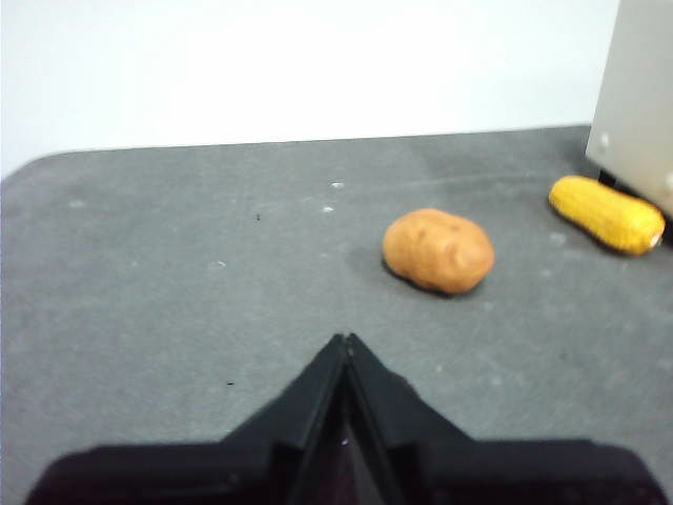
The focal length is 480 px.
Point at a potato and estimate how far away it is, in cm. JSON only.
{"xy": [437, 249], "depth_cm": 34.7}
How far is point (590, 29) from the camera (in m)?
0.698
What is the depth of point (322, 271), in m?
0.408
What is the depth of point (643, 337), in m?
0.326
